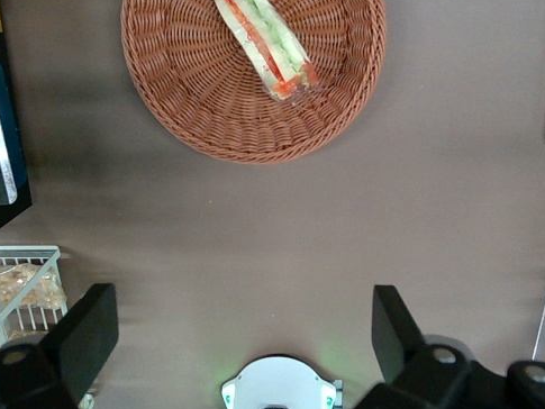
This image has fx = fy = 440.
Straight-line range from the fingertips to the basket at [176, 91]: 0.410 metres.
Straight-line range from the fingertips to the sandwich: 0.324 metres.
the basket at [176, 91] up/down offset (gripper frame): 0.063 metres up.
